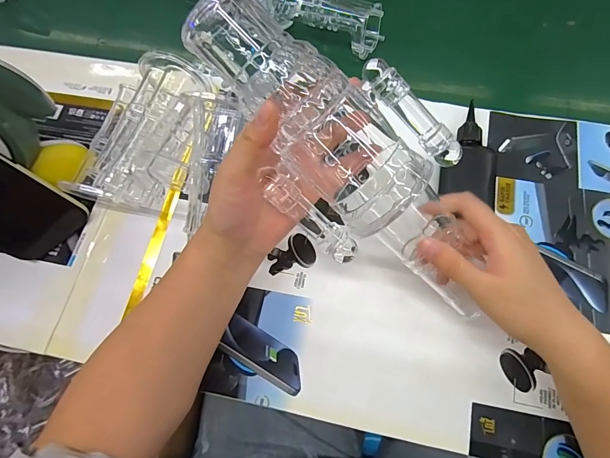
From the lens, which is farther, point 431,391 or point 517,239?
point 431,391

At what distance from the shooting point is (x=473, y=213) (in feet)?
0.87

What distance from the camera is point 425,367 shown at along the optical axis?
1.071ft

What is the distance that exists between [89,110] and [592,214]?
0.58 metres

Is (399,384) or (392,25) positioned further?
(392,25)

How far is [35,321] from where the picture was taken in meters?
0.41

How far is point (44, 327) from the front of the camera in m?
0.40

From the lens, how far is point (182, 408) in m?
0.33

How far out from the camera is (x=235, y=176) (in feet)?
0.78

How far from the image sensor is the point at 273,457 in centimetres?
44.3

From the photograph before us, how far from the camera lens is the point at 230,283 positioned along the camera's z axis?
289 millimetres

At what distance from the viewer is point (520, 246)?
243 mm

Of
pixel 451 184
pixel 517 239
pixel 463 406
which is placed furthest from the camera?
pixel 451 184

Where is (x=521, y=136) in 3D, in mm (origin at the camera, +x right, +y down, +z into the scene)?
(238, -102, 364)

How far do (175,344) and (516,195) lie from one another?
1.119ft

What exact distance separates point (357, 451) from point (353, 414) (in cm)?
20.7

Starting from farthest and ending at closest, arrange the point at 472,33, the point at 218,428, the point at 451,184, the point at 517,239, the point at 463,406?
1. the point at 472,33
2. the point at 218,428
3. the point at 451,184
4. the point at 463,406
5. the point at 517,239

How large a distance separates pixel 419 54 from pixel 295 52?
51.4cm

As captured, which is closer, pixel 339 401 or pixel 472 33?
pixel 339 401

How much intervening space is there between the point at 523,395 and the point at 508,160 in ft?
0.74

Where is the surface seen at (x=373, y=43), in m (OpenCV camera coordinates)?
(0.088, -0.235, 0.429)

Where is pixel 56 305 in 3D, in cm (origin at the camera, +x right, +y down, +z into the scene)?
(-24.2, 7.3, 40.0)

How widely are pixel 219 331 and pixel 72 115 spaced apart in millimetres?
333
